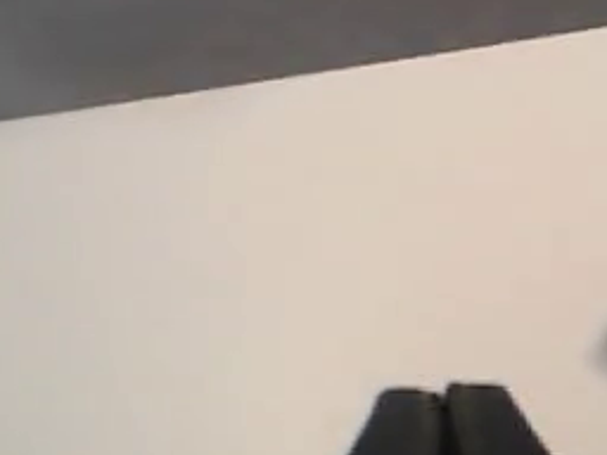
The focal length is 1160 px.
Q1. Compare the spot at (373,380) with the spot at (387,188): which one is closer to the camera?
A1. the spot at (373,380)

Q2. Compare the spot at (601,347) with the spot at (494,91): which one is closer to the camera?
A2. the spot at (601,347)

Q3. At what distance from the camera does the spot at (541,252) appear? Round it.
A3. 0.59 meters

